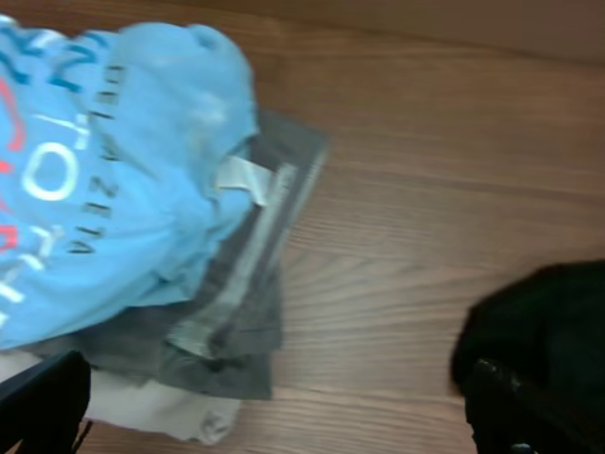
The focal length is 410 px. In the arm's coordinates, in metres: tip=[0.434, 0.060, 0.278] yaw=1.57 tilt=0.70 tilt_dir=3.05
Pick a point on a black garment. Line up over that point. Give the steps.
Black garment: pixel (580, 327)
Spot straight below the gripper: (255, 342)
Gap right in the image ~ 0.309 m
Gap up in the image ~ 0.015 m
Image right, in the arm's axes = (cos(yaw), sin(yaw)) = (cos(1.57), sin(1.57)) = (0.001, 1.000)
Image up, in the arm's axes = (-sin(yaw), cos(yaw)) = (-1.000, 0.001)
Move = gap right * image right + gap up * image up = 0.309 * (0.001, 1.000) + 0.015 * (-1.000, 0.001) = (-0.015, 0.309) m
New position = tip + move = (0.434, 0.060) + (-0.015, 0.309) = (0.419, 0.369) m
Length of the move = sqrt((-0.015)**2 + 0.309**2) = 0.309 m
Lined up already (within 0.02 m)? 0.309 >= 0.02, so no
